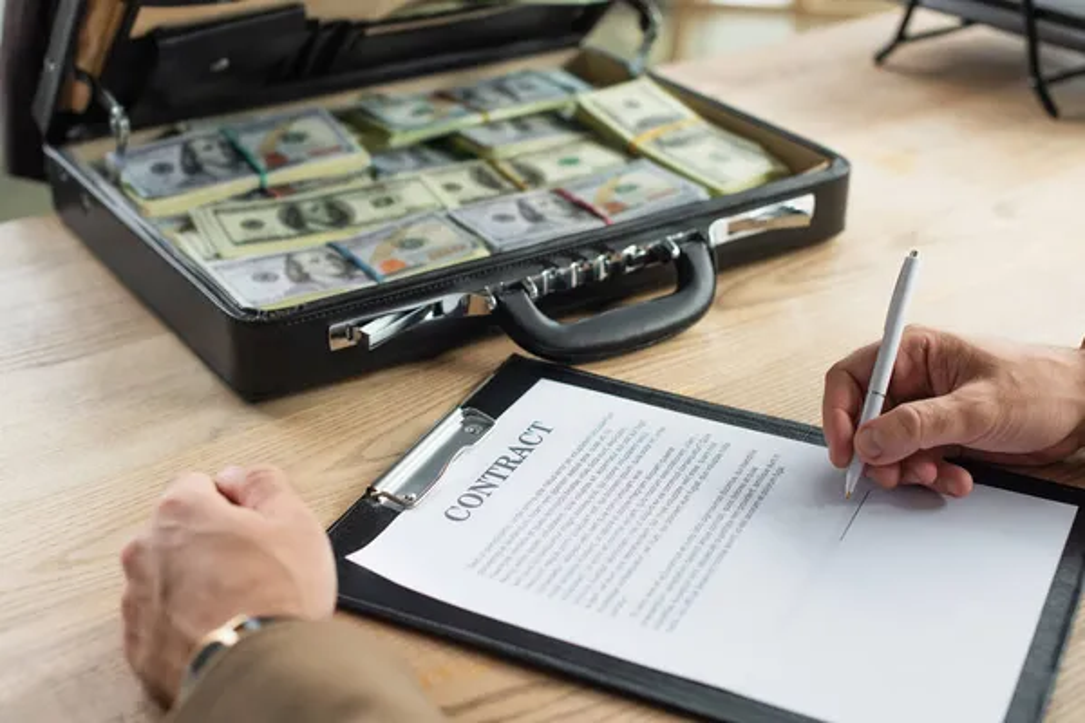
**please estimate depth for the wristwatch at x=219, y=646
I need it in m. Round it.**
0.85 m

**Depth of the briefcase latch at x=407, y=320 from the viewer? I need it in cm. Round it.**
109 cm

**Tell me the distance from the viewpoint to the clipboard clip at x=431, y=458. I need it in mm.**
1019 mm

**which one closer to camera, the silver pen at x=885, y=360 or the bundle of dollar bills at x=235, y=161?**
the silver pen

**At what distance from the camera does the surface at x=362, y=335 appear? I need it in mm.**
1075 mm

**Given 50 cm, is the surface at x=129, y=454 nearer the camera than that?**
no

